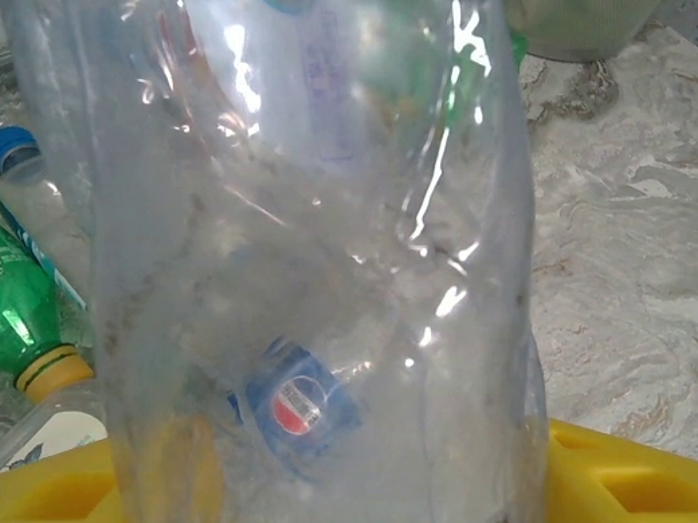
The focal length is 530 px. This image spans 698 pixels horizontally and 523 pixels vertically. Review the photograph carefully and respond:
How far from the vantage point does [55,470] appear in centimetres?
7.2

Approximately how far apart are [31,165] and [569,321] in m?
0.35

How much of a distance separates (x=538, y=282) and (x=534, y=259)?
0.02 meters

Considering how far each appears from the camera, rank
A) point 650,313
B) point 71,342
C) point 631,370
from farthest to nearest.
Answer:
1. point 650,313
2. point 631,370
3. point 71,342

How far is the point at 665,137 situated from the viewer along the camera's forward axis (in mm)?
476

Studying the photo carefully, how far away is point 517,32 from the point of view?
49.3cm

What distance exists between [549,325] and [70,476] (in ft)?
1.09

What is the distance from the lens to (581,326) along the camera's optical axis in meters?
0.36

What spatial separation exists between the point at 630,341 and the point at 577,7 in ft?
0.98

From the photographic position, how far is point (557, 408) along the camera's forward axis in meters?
0.33

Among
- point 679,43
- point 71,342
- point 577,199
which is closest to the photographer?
point 71,342

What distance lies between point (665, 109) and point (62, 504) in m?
0.58

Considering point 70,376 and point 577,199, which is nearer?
point 70,376

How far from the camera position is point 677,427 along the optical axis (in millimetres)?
332

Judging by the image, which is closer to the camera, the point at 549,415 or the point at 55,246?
the point at 55,246

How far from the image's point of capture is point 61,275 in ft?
0.89

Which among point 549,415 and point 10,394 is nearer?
point 10,394

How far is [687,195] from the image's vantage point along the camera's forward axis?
442 mm

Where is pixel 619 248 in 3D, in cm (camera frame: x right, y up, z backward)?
(20.7, 1.0, -40.0)

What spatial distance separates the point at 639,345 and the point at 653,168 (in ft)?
0.59

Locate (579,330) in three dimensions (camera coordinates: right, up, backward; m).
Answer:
(0.157, -0.047, -0.358)

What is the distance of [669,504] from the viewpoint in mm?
69

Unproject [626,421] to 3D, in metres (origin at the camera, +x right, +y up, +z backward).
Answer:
(0.173, -0.100, -0.329)
